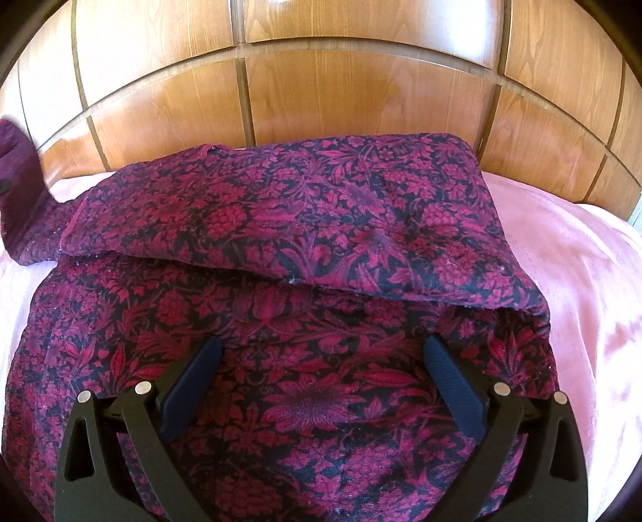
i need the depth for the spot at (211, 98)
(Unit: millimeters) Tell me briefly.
Seen from the camera, the spot at (211, 98) lies at a depth of 304mm.

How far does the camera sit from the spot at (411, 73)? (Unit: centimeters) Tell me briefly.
Along the camera's viewing axis, the spot at (411, 73) is 26cm out.

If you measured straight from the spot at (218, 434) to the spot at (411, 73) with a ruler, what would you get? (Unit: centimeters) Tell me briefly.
The real-world distance between the spot at (218, 434) and the spot at (411, 73) is approximately 43cm.

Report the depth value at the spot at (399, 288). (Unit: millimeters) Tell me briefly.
In this image, the depth of the spot at (399, 288) is roughly 108mm.

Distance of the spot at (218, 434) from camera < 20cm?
yes

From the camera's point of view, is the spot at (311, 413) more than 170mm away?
no

